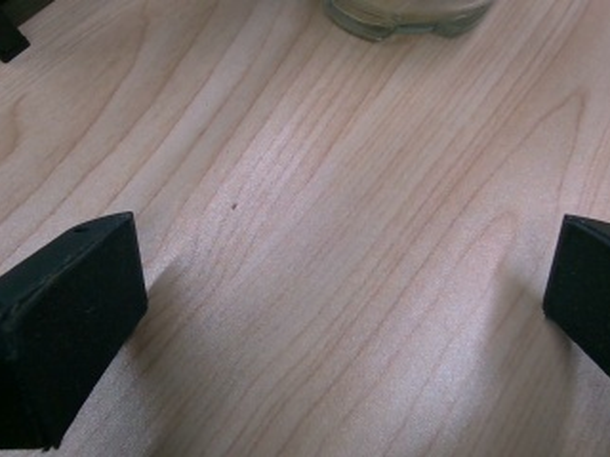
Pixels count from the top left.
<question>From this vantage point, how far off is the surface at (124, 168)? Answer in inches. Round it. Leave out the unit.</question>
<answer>4</answer>
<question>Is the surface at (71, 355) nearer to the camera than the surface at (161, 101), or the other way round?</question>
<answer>surface at (71, 355)</answer>
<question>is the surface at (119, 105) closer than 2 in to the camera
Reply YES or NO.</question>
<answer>NO</answer>
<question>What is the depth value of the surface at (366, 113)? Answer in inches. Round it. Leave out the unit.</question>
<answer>5</answer>
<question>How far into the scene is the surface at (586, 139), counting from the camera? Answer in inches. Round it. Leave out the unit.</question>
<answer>4</answer>
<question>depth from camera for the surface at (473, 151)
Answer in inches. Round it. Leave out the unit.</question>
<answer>4</answer>
